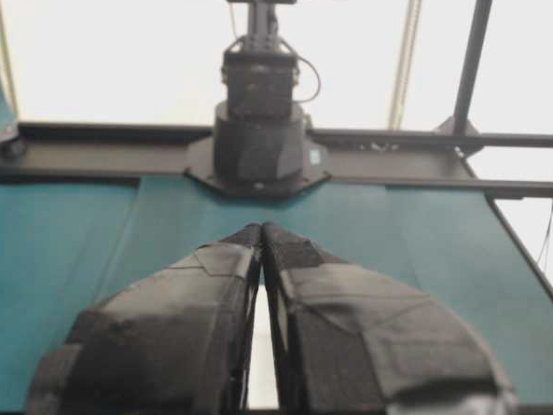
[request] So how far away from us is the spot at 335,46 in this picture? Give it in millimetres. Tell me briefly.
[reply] Roughly 1299 millimeters.
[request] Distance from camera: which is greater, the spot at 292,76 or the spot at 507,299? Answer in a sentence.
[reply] I think the spot at 292,76.
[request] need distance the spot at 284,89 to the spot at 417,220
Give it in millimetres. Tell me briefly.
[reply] Roughly 228 millimeters.
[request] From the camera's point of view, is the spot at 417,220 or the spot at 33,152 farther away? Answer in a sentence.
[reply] The spot at 33,152 is further away.
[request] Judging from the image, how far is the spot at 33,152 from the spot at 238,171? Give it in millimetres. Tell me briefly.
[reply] Around 309 millimeters.
